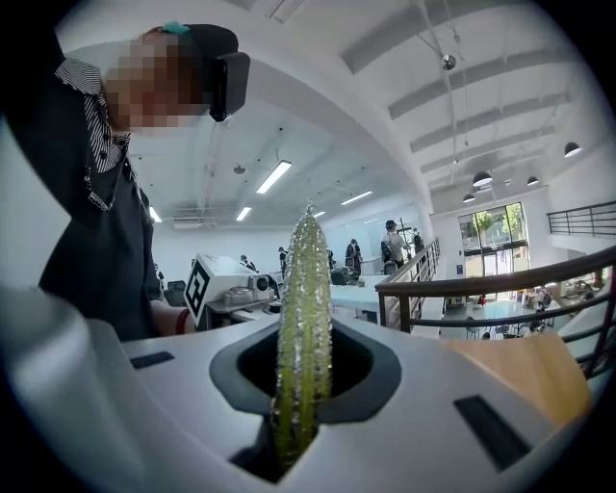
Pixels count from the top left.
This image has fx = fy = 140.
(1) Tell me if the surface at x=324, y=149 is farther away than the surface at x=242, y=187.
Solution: no
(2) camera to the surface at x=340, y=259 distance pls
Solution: 6.22 m
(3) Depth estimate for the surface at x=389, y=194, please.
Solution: 4.83 m
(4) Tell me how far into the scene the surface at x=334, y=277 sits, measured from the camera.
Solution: 1.98 m
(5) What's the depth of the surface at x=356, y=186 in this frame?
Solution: 5.24 m
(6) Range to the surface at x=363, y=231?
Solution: 5.59 m
